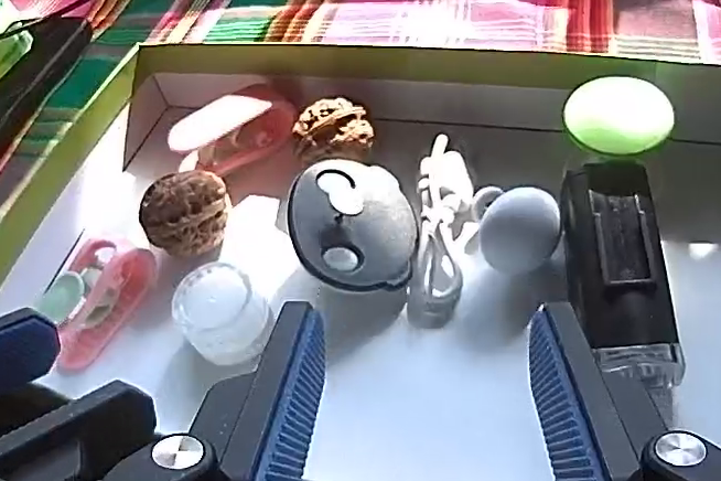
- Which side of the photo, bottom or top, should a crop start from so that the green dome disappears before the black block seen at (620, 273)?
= top
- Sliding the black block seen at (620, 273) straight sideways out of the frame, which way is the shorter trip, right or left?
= right
